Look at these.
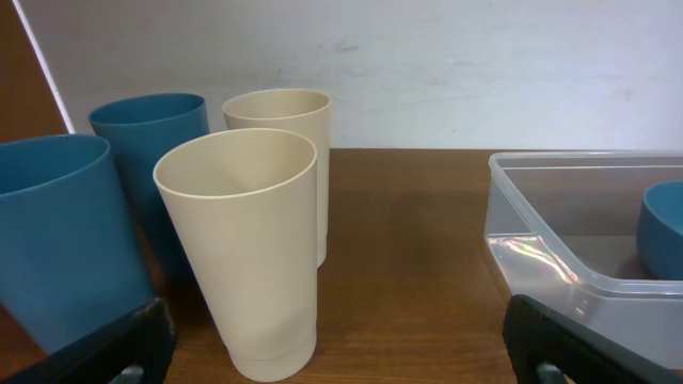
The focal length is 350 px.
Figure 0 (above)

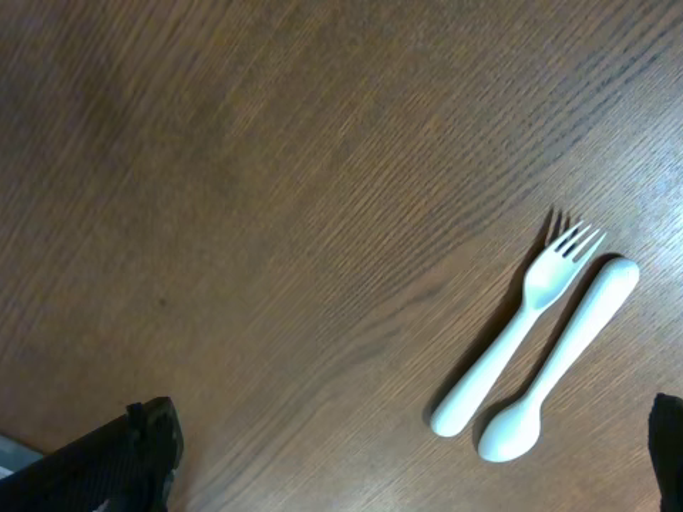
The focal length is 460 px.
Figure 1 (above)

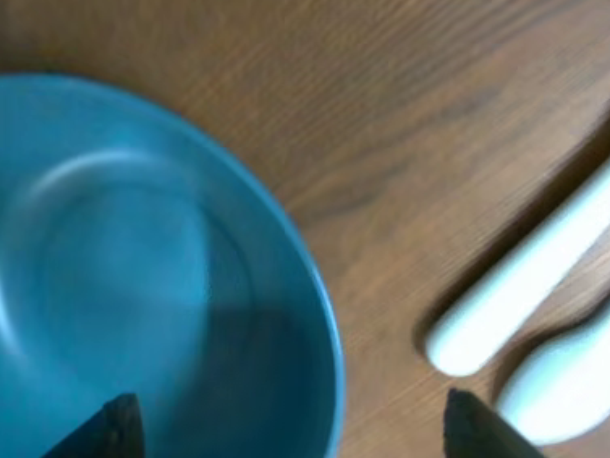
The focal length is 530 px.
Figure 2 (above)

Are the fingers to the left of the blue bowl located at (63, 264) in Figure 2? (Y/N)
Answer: N.
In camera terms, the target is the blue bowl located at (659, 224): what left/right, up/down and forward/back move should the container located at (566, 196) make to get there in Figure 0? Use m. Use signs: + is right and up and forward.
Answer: 0.023, -0.022, -0.086
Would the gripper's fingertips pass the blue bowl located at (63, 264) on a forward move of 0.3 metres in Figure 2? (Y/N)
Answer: Y.
